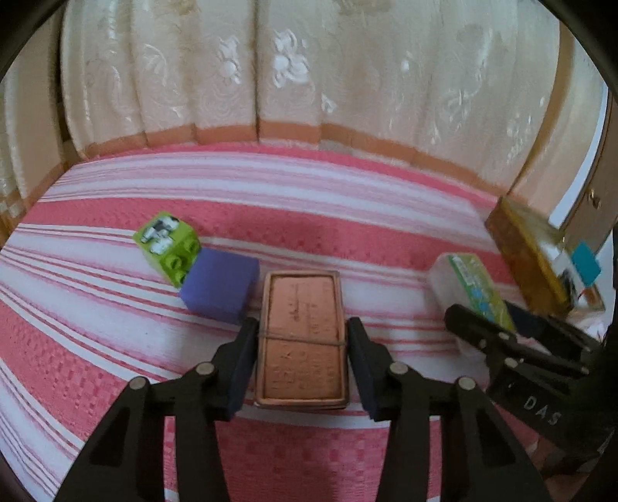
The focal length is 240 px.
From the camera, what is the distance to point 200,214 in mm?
197

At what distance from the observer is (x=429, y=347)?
0.450 feet

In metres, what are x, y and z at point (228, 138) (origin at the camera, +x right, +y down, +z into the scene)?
(-0.110, -0.189, 0.305)

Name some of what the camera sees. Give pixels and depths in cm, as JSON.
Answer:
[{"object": "floss box", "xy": [469, 286], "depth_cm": 13.1}, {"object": "purple block", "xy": [220, 284], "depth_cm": 12.8}, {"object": "flat copper-coloured tin", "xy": [301, 340], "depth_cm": 10.7}, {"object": "green toy brick", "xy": [170, 247], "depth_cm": 12.5}]

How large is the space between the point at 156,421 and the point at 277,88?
0.342 metres

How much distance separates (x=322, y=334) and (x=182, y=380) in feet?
0.219

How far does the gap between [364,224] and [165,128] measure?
0.333 metres

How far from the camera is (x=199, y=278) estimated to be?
12.7 centimetres

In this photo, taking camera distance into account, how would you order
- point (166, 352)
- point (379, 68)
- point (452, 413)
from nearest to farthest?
point (452, 413) → point (166, 352) → point (379, 68)

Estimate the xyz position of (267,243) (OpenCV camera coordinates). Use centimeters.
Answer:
(-2.7, -1.6, 18.2)

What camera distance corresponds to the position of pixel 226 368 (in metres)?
0.079

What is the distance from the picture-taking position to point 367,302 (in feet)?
0.516

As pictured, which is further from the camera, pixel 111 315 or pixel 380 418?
pixel 111 315

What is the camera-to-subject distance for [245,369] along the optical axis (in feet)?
0.289

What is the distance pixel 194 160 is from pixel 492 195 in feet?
1.815

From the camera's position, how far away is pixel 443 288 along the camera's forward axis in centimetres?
14.5

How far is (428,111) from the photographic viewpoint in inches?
10.64

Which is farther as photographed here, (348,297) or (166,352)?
(348,297)
